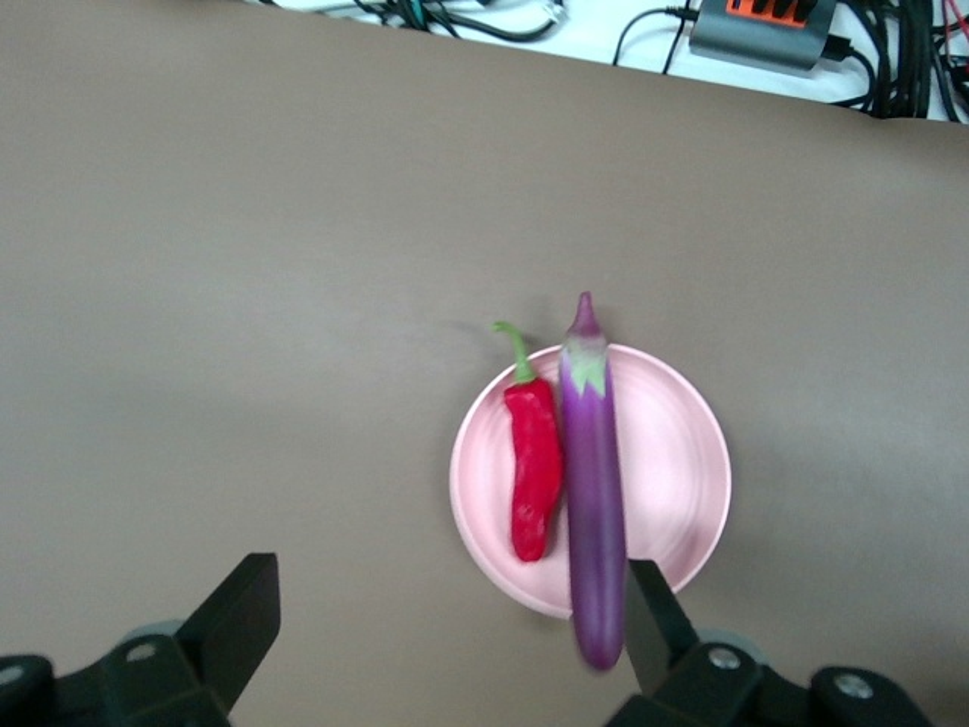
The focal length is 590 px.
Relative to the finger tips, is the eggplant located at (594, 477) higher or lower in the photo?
The eggplant located at (594, 477) is higher in the photo.
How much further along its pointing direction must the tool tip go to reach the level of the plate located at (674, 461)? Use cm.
Still 26.9 centimeters.
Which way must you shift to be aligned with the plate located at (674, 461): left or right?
Going by the photo, right.
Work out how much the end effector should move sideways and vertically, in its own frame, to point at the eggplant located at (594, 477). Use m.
The sideways and vertical offset from the gripper's axis to the eggplant located at (594, 477) is 0.080 meters right and 0.029 meters down.
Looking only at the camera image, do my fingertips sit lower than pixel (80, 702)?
No.
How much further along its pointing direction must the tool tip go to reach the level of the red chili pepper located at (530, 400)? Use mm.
About 248 millimeters.
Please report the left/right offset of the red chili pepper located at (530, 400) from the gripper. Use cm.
3.9 centimeters right to line up with the red chili pepper located at (530, 400).
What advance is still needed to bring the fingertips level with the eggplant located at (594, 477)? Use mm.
225 millimeters more.
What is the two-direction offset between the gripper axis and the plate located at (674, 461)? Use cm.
To center the plate located at (674, 461) on the tool axis, the gripper moves 14.7 centimeters right and 2.9 centimeters down.
